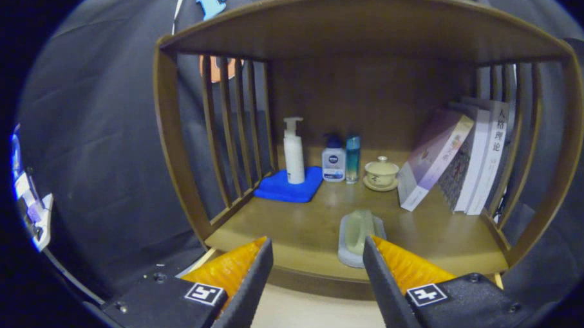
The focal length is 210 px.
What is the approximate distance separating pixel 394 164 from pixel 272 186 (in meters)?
0.299

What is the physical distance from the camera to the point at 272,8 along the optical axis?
161mm

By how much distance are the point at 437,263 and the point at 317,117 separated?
460mm

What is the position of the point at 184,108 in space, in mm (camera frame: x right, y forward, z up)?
(-645, 1059, 364)

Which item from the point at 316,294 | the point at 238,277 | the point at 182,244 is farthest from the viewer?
the point at 182,244

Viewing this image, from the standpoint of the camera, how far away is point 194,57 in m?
0.896

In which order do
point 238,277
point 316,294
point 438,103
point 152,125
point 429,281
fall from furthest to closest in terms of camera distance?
point 152,125 > point 438,103 > point 316,294 > point 238,277 > point 429,281

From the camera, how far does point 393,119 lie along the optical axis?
1.464 ft

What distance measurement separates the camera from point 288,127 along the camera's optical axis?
0.483 m

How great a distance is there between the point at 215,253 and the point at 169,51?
0.399 metres

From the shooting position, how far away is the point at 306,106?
1.694 feet

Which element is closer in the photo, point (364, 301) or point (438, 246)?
point (438, 246)

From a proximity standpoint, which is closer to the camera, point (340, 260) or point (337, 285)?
point (340, 260)

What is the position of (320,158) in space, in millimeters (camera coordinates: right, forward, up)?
(79, 566, 17)

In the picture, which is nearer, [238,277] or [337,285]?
[238,277]

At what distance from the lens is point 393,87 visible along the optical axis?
41.1 centimetres

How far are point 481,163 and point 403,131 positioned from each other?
0.224 m

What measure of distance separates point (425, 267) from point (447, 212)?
0.355m

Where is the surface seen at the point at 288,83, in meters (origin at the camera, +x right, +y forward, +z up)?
(-0.015, 0.505, 0.239)

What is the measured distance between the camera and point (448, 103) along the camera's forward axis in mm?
362

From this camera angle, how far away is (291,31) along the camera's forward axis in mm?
252

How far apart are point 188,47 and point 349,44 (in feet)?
0.953

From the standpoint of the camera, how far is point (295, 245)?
0.322 metres
